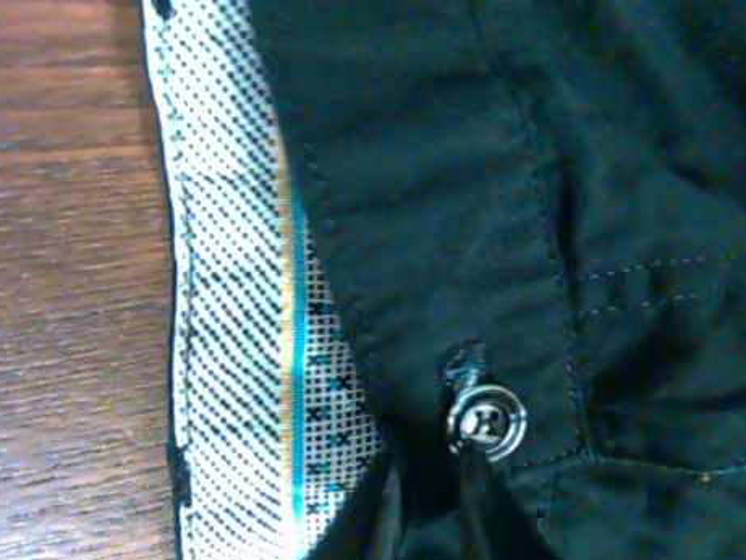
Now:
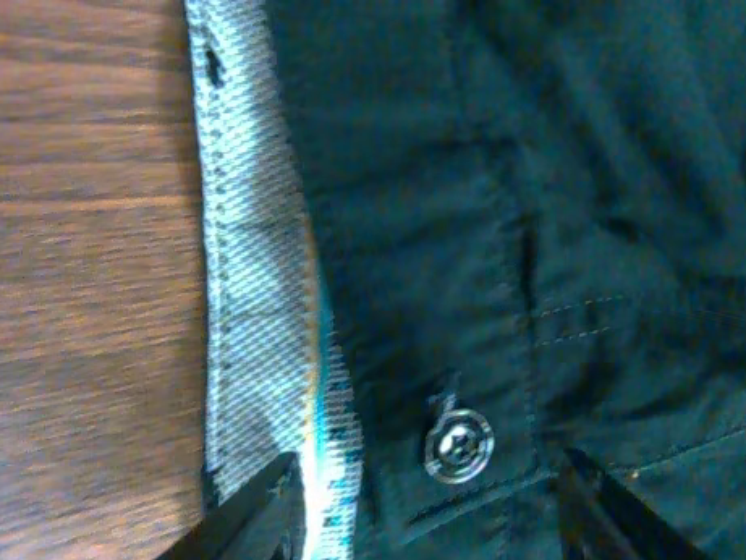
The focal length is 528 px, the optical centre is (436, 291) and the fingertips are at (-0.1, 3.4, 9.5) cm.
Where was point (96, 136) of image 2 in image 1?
[46, 81]
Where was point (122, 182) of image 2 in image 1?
[77, 131]
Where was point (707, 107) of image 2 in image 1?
out of view
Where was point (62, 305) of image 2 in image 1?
[19, 264]
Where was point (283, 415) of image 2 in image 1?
[256, 390]
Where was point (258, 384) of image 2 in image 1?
[225, 355]
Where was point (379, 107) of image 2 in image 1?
[372, 37]
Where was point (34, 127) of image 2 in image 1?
out of view
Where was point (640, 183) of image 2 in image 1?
[707, 120]
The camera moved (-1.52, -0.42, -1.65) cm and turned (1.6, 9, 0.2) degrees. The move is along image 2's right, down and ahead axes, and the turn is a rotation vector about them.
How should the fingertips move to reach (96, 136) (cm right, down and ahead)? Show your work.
In image 1: (46, 81)
Lens distortion: small
Corrected for the turn = (46, 81) rotated by (-1.6, -9, -0.2) degrees = (-95, 71)
Parallax in x = -95 − 96 = -191 px
Pixels from centre = -95 − 436 = -531 px
Depth = (focal length × move right − pixels from centre × move ahead) / parallax = (528 × (-1.52) − (-531) × (-1.65)) / (-191) = (-802.56 − 876.15) / (-191) = -1678.71 / (-191) = 8.8 cm
Right of the camera = (x − centre x) × depth / focal length = (96 − 436) × 8.8 / 528 = -5.7 cm
Down from the camera = (y − centre y) × depth / focal length = (136 − 291) × 8.8 / 528 = -2.6 cm
Offset = (right, down, depth) − fingertips = (-5.7, -2.6, 8.8) − (-0.1, 3.4, 9.5) = (-5.6, -6.0, -0.7) cm
Between the fingers? no
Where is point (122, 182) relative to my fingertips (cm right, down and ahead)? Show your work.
In image 1: (77, 131)
Lens distortion: small
Corrected for the turn = (77, 131) rotated by (-1.6, -9, -0.2) degrees = (-57, 128)
Parallax in x = -57 − 122 = -179 px
Pixels from centre = -57 − 436 = -493 px
Depth = (focal length × move right − pixels from centre × move ahead) / parallax = (528 × (-1.52) − (-493) × (-1.65)) / (-179) = (-802.56 − 813.45) / (-179) = -1616.01 / (-179) = 9.0 cm
Right of the camera = (x − centre x) × depth / focal length = (122 − 436) × 9.0 / 528 = -5.4 cm
Down from the camera = (y − centre y) × depth / focal length = (182 − 291) × 9.0 / 528 = -1.9 cm
Offset = (right, down, depth) − fingertips = (-5.4, -1.9, 9.0) − (-0.1, 3.4, 9.5) = (-5.3, -5.3, -0.5) cm
Between the fingers? no
